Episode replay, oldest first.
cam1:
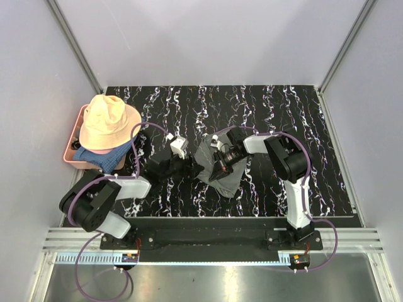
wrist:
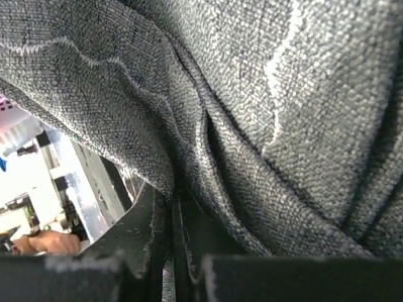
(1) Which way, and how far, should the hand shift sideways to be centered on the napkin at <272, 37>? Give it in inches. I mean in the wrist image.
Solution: 0.8 right
